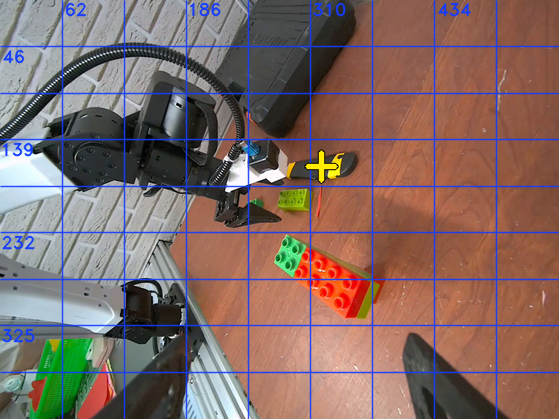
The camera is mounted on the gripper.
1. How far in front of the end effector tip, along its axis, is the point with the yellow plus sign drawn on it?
33.3 cm.
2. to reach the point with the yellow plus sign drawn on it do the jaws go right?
Yes.
